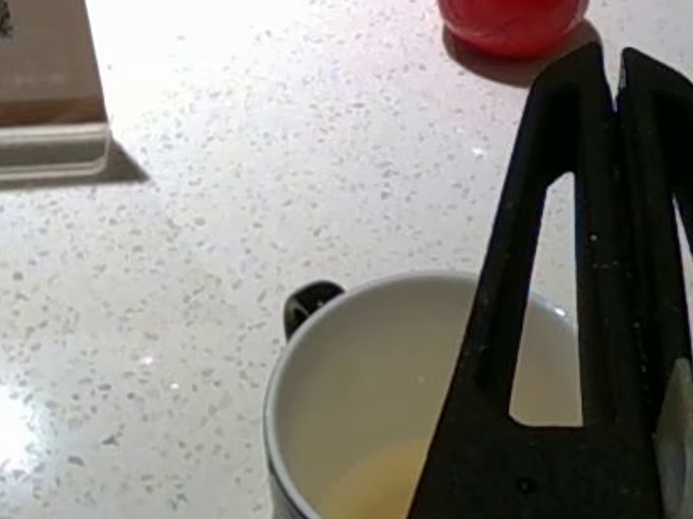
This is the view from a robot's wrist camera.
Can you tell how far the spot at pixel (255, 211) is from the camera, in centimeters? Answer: 46.7 centimeters.
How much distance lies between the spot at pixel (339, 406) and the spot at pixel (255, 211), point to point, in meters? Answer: 0.162 meters.
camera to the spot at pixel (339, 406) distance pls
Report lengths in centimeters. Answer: 32.2 centimeters.
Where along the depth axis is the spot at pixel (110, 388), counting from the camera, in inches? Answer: 16.3 inches.
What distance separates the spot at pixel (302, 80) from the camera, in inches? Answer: 20.5 inches.
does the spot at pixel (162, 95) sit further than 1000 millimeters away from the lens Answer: No.
